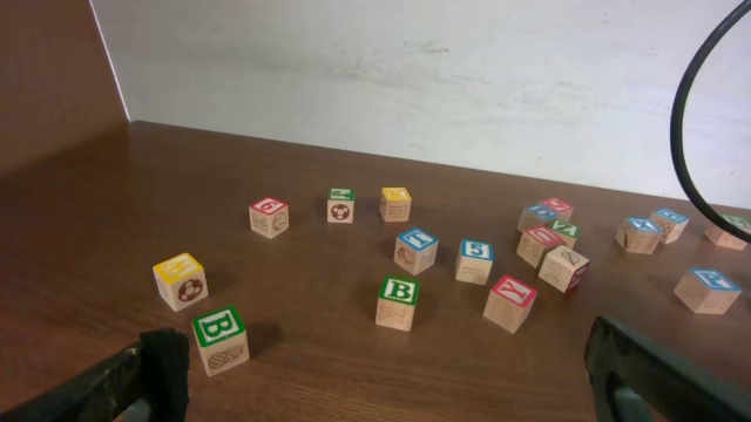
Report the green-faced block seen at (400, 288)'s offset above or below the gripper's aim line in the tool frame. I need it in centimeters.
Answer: Down 12.5 centimeters.
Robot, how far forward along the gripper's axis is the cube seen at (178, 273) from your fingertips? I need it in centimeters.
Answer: ~18.5 centimeters.
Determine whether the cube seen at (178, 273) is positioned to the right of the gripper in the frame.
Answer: No.
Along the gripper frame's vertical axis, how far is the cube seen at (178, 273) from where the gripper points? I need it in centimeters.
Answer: Down 11.0 centimeters.
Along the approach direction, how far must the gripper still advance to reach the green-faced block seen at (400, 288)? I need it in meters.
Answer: ~0.185 meters.
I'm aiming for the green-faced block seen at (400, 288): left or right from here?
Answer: Right.
